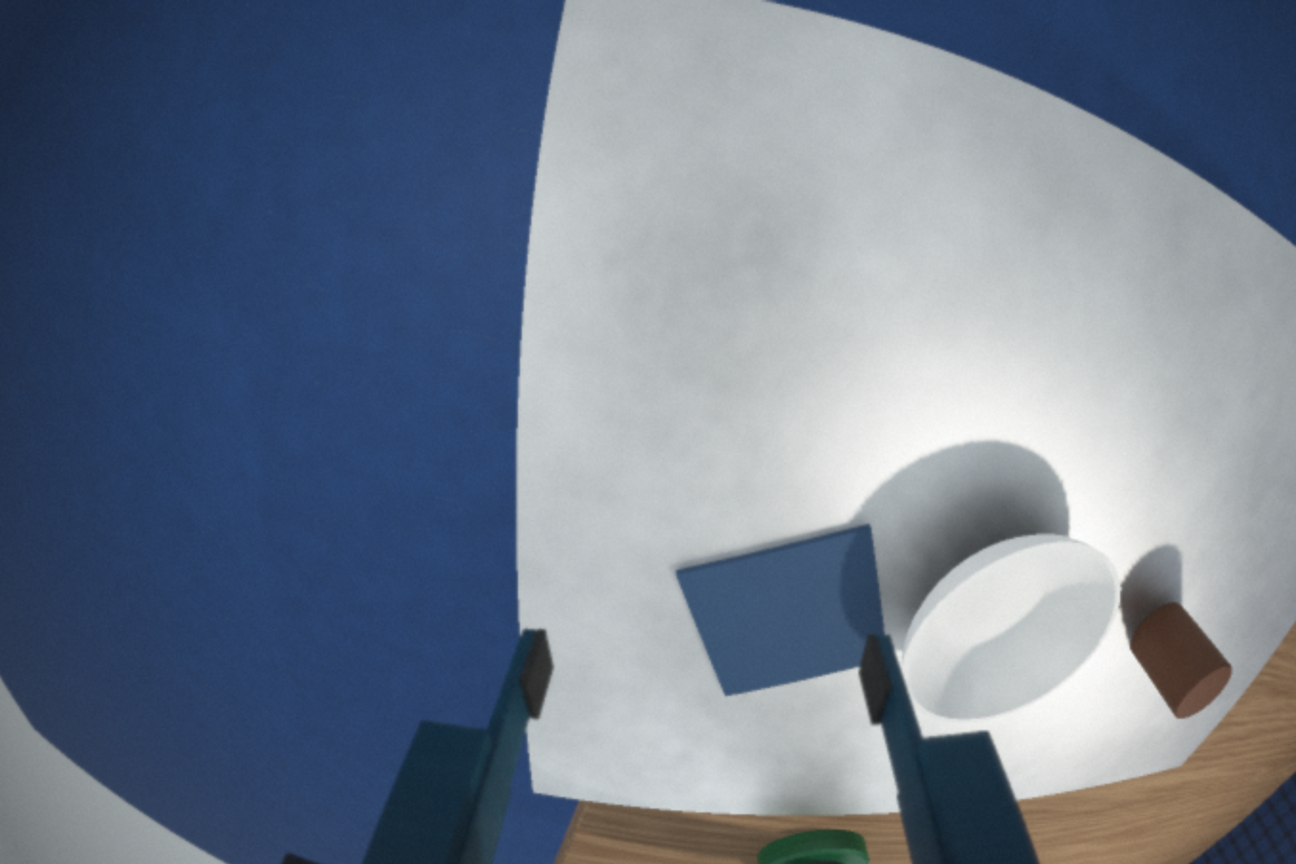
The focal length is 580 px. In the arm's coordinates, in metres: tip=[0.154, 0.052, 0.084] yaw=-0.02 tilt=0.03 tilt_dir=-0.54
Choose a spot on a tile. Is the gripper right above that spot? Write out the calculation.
Tile: pixel (786, 610)
Where the gripper would land: (702, 430)
Offset right in the image ≈ 0.040 m
Offset up in the image ≈ -0.089 m
Image right, in the arm's axes = (cos(yaw), sin(yaw)) = (cos(-0.02), sin(-0.02)) = (1.000, -0.020)
Image up, in the arm's axes = (-sin(yaw), cos(yaw)) = (0.020, 1.000)
Move = offset right × image right + offset up × image up = 0.040 × (1.000, -0.020) + (-0.089) × (0.020, 1.000) = (0.038, -0.090) m
Goal = tip + move = (0.154, 0.052) + (0.038, -0.090) = (0.192, -0.038) m
Distance to move = √(0.038² + (-0.090)²) = 0.098 m
Lined up (within 0.02 m)? 0.098 ≥ 0.02, so no
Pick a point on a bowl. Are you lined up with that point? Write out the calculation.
Bowl: pixel (1010, 627)
Where the gripper would land: (702, 430)
Offset right in the image ≈ 0.165 m
Offset up in the image ≈ -0.111 m
Image right, in the arm's axes = (cos(yaw), sin(yaw)) = (cos(-0.02), sin(-0.02)) = (1.000, -0.020)
Image up, in the arm's axes = (-sin(yaw), cos(yaw)) = (0.020, 1.000)
Move = offset right × image right + offset up × image up = 0.165 × (1.000, -0.020) + (-0.111) × (0.020, 1.000) = (0.163, -0.114) m
Goal = tip + move = (0.154, 0.052) + (0.163, -0.114) = (0.317, -0.062) m
Distance to move = √(0.163² + (-0.114)²) = 0.199 m
Lined up (within 0.02 m)? 0.199 ≥ 0.02, so no
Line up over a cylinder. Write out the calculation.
Cylinder: pixel (1180, 660)
Where the gripper would land: (702, 430)
Offset right in the image ≈ 0.278 m
Offset up in the image ≈ -0.121 m
Image right, in the arm's axes = (cos(yaw), sin(yaw)) = (cos(-0.02), sin(-0.02)) = (1.000, -0.020)
Image up, in the arm's axes = (-sin(yaw), cos(yaw)) = (0.020, 1.000)
Move = offset right × image right + offset up × image up = 0.278 × (1.000, -0.020) + (-0.121) × (0.020, 1.000) = (0.276, -0.127) m
Goal = tip + move = (0.154, 0.052) + (0.276, -0.127) = (0.430, -0.075) m
Distance to move = √(0.276² + (-0.127)²) = 0.304 m
Lined up before moving (within 0.02 m)? 0.304 ≥ 0.02, so no
